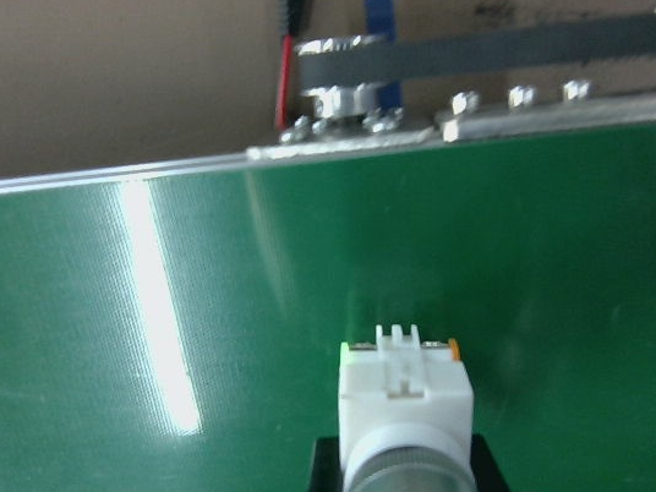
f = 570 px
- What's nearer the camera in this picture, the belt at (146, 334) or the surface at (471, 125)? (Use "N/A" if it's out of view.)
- That would be the surface at (471, 125).
